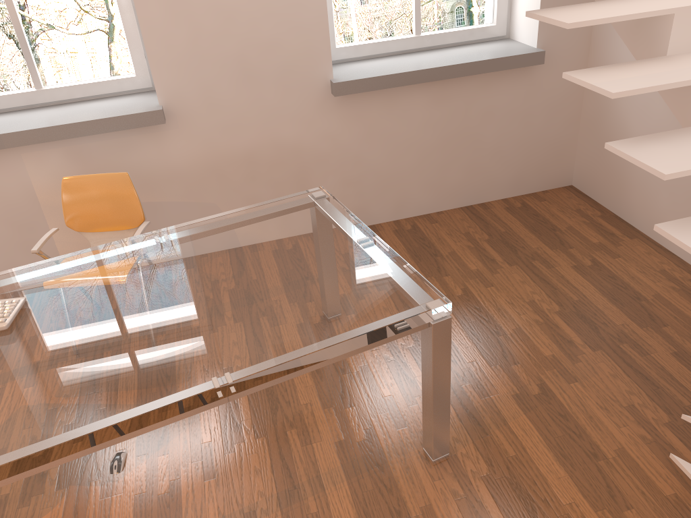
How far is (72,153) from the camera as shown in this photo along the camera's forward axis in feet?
10.8

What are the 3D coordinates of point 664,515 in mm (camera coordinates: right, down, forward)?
(1105, 890, 2073)

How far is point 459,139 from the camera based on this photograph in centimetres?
388

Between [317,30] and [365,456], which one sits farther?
[317,30]

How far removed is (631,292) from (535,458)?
4.26 ft

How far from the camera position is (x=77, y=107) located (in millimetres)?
3388

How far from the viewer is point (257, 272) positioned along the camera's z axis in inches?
87.3

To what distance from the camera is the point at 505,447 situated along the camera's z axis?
7.79ft

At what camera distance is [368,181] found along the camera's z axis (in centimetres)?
386

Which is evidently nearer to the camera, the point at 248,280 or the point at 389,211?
the point at 248,280

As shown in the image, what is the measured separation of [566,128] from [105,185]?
9.66ft

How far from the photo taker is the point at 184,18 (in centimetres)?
311

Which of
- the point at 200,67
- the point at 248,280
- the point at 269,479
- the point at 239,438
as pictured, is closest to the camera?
the point at 248,280

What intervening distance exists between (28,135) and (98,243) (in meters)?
0.68

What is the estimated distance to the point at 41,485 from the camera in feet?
7.85

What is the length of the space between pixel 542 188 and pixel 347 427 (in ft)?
8.27

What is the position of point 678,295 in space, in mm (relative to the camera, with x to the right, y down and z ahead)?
(1732, 191, 3112)

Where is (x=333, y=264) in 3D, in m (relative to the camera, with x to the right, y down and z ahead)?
(-0.05, 0.02, 2.23)

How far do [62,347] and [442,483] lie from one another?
56.4 inches

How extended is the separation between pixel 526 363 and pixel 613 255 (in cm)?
113

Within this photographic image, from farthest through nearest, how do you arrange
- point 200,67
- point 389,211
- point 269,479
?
1. point 389,211
2. point 200,67
3. point 269,479

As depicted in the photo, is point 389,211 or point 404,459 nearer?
point 404,459

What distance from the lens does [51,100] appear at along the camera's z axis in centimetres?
344
